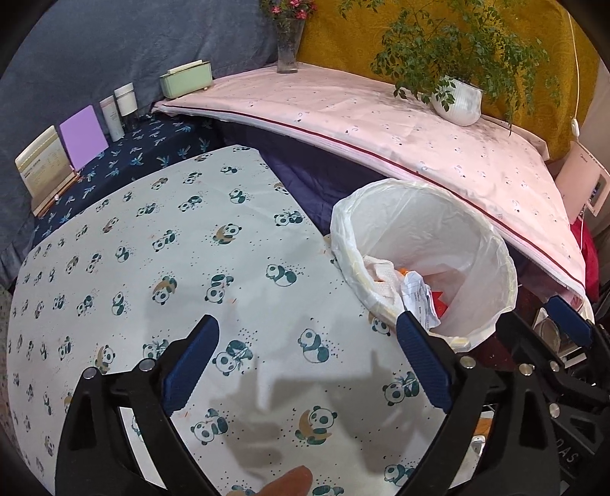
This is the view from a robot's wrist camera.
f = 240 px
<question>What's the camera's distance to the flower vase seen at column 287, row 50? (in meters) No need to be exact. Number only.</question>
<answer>0.77</answer>
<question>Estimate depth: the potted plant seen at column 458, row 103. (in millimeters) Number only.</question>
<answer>453</answer>
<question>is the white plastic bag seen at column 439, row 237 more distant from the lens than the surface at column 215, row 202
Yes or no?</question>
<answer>Yes.</answer>
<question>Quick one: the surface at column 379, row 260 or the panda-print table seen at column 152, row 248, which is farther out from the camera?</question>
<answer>surface at column 379, row 260</answer>
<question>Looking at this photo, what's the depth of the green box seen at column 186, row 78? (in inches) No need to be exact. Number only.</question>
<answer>24</answer>
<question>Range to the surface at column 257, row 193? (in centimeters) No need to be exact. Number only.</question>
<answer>32</answer>
